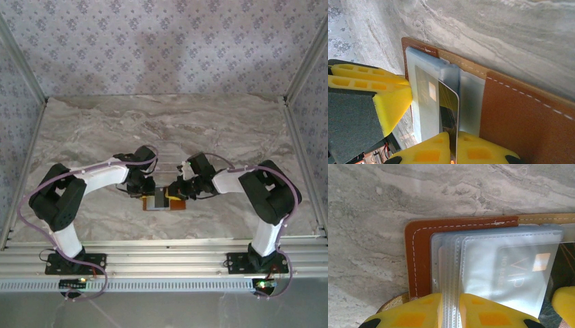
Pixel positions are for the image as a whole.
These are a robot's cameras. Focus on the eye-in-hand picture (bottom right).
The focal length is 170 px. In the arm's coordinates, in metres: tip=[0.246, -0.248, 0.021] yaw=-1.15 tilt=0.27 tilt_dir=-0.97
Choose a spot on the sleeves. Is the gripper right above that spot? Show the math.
Sleeves: pixel (482, 251)
Going straight down, the gripper lands at: (451, 302)
Gap right in the picture ≈ 0.015 m
Gap up in the picture ≈ 0.031 m
Picture right, in the arm's axes = (cos(yaw), sin(yaw)) = (cos(-1.15), sin(-1.15)) = (0.408, -0.913)
Picture up, in the arm's axes = (-sin(yaw), cos(yaw)) = (0.913, 0.408)
Move = gap right × picture right + gap up × picture up = 0.015 × (0.408, -0.913) + 0.031 × (0.913, 0.408) = (0.034, -0.001) m
Target = tip + move = (0.246, -0.248) + (0.034, -0.001) = (0.280, -0.249) m
Distance to move = √(0.034² + (-0.001)²) = 0.034 m
Lined up (within 0.02 m)? 0.034 ≥ 0.02, so no
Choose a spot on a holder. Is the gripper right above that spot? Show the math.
Holder: pixel (420, 259)
Going straight down, the gripper lands at: (451, 302)
Gap right in the picture ≈ -0.015 m
Gap up in the picture ≈ 0.026 m
Picture right, in the arm's axes = (cos(yaw), sin(yaw)) = (cos(-1.15), sin(-1.15)) = (0.408, -0.913)
Picture up, in the arm's axes = (-sin(yaw), cos(yaw)) = (0.913, 0.408)
Move = gap right × picture right + gap up × picture up = -0.015 × (0.408, -0.913) + 0.026 × (0.913, 0.408) = (0.018, 0.024) m
Target = tip + move = (0.246, -0.248) + (0.018, 0.024) = (0.264, -0.224) m
Distance to move = √(0.018² + 0.024²) = 0.030 m
Lined up (within 0.02 m)? 0.030 ≥ 0.02, so no
